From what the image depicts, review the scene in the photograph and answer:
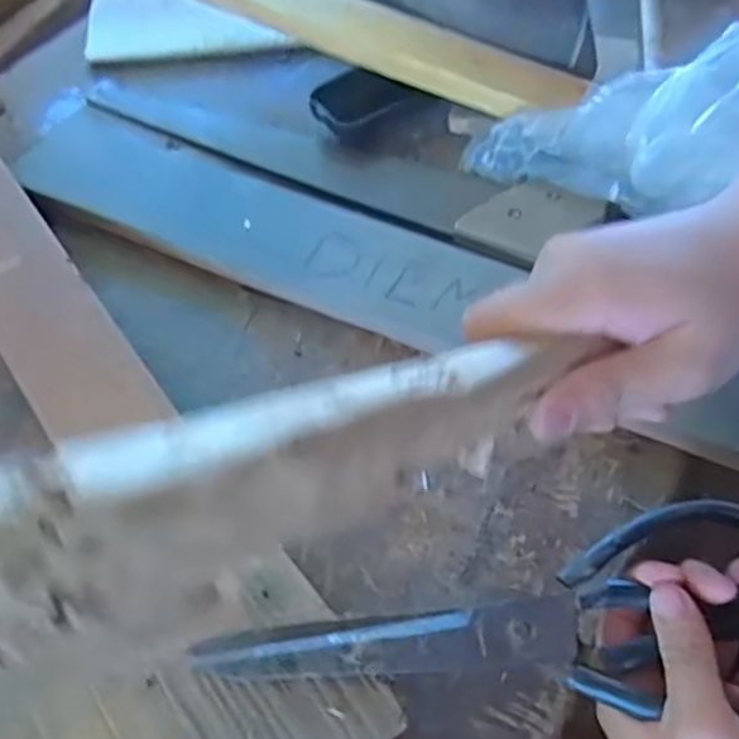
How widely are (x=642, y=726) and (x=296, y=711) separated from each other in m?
0.147

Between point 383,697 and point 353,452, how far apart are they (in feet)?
0.470

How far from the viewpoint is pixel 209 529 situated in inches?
7.87

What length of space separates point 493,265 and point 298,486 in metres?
0.300

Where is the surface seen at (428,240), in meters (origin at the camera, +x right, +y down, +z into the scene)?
(0.041, -0.078, 0.504)

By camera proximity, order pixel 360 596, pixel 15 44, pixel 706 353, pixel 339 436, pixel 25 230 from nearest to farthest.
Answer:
pixel 339 436
pixel 706 353
pixel 360 596
pixel 25 230
pixel 15 44

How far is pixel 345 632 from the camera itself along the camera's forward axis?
0.319 m

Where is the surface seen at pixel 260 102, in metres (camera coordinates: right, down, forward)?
(-0.081, -0.198, 0.626)

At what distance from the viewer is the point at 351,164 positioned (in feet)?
1.856

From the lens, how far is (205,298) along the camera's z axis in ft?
1.676

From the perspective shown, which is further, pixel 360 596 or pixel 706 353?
pixel 360 596

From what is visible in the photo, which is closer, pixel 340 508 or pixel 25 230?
pixel 340 508

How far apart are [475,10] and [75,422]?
1.286 ft

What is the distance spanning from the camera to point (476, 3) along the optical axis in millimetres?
560

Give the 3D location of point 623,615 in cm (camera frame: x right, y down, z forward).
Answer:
(11.7, 11.4, 32.0)

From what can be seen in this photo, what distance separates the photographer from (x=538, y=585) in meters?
0.372

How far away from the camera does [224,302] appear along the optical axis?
1.665 feet

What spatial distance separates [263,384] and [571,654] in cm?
25.0

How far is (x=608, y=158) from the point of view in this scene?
50.0 centimetres

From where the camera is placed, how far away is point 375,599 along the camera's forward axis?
37.2cm

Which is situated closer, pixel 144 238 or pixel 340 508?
pixel 340 508

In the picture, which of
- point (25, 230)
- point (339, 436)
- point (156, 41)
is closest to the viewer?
point (339, 436)

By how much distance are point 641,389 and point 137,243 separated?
386mm
